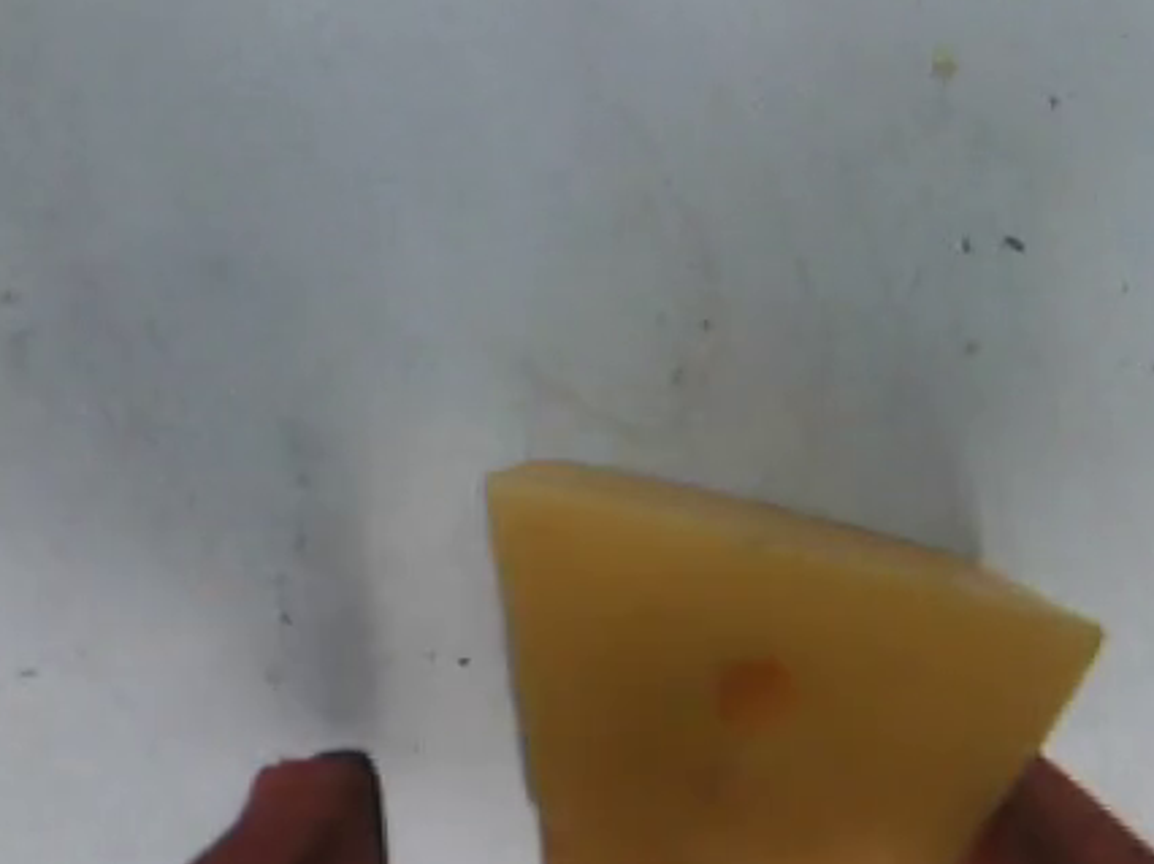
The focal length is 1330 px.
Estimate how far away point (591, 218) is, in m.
0.132
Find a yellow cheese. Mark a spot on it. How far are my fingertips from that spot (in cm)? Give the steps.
Where the fingertips would meet: at (675, 852), depth ≈ 12.0 cm
Yellow cheese: at (784, 708), depth ≈ 10.8 cm
Ahead = object depth - fingertip depth = 10.8 - 12.0 = -1.2 cm
Right of the fingertips ≈ 0.9 cm
Down from the fingertips ≈ -1.5 cm
Total distance = sqrt(ahead^2 + right^2 + down^2) = sqrt((-1.2)^2 + 0.9^2 + (-1.5)^2) = 2.1 cm
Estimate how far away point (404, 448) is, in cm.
13.4
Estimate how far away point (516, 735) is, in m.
0.139
